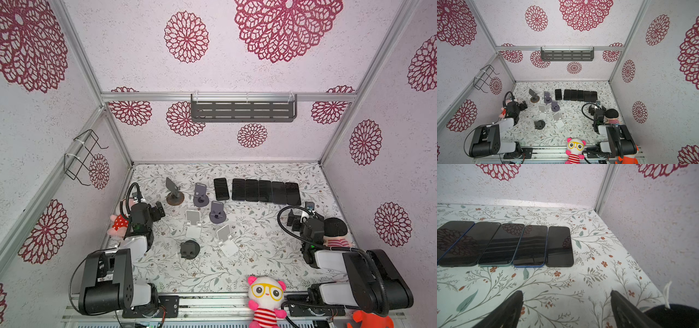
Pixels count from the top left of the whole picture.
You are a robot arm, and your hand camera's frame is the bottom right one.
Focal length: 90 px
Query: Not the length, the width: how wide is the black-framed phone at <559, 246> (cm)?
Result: 7.0
